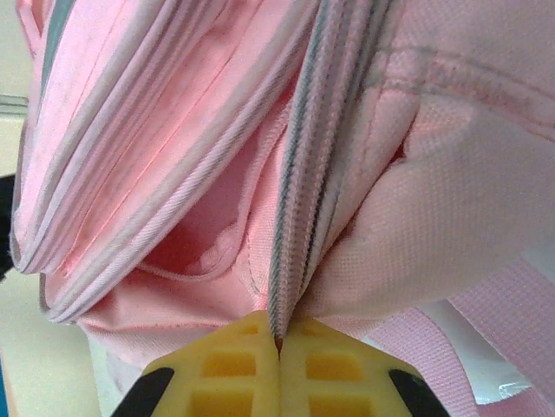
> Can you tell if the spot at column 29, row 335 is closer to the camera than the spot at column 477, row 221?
No
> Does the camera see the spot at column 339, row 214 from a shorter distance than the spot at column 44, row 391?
Yes
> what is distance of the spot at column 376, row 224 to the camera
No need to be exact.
7 cm
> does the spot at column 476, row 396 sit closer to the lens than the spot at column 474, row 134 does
No
